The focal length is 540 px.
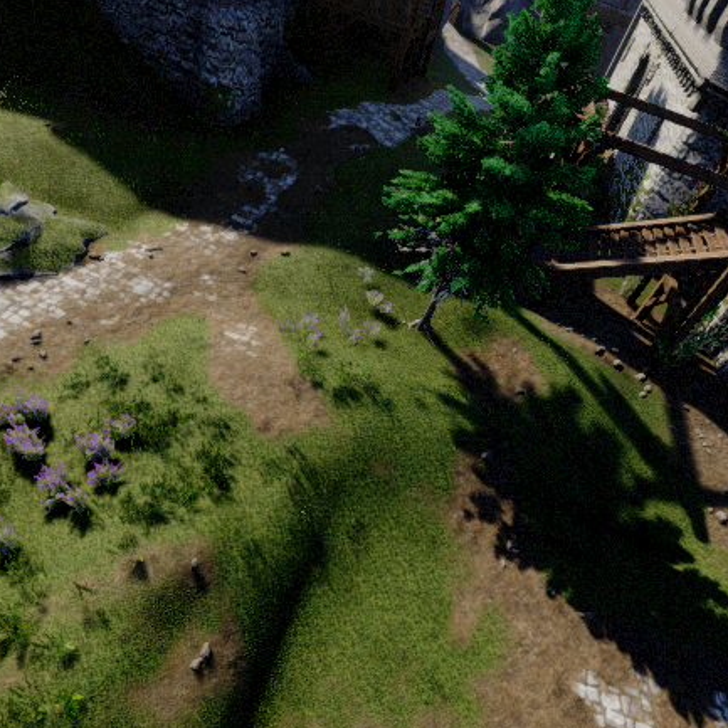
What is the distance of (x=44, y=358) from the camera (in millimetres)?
14875

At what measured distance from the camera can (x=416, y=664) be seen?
37.9 feet

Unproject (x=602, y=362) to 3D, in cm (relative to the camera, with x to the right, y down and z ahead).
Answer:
(835, -8, 1856)

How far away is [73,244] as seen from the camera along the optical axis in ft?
58.2

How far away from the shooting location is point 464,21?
57.7 metres

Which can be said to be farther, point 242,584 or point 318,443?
point 318,443

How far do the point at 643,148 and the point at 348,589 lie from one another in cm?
1434

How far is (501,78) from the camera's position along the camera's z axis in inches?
512

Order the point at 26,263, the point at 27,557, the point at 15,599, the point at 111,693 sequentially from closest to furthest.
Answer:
the point at 111,693
the point at 15,599
the point at 27,557
the point at 26,263

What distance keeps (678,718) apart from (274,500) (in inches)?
389

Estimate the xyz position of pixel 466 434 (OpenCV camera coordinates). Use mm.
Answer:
(2928, 1986, 15300)

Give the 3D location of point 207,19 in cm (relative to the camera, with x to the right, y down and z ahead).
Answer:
(-626, -1386, 2133)

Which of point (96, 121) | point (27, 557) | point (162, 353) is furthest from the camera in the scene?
point (96, 121)

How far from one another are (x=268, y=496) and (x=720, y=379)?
17.9 metres

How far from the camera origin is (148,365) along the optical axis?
14787mm

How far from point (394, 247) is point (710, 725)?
16203 mm

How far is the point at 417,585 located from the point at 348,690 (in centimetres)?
270

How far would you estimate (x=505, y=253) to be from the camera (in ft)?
41.4

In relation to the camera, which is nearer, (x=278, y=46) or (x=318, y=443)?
(x=318, y=443)

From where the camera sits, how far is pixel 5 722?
847cm

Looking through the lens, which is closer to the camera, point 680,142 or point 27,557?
point 27,557

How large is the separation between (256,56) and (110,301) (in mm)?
12936

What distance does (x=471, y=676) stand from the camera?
1158 centimetres
